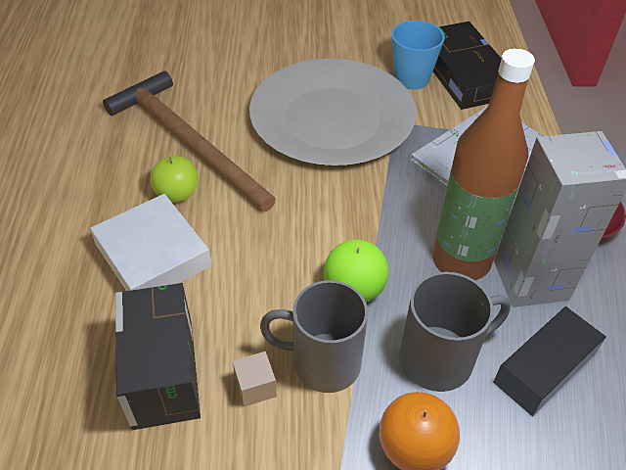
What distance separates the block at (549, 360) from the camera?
About 730 mm
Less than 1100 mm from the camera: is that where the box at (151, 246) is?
Yes
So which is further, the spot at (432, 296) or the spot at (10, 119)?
The spot at (10, 119)
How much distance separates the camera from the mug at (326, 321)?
About 772 mm
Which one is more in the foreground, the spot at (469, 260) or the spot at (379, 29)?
The spot at (469, 260)
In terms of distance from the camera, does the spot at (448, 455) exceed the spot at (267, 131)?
No
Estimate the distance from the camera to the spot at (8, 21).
About 1210 mm
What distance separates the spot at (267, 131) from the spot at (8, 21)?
About 566 mm
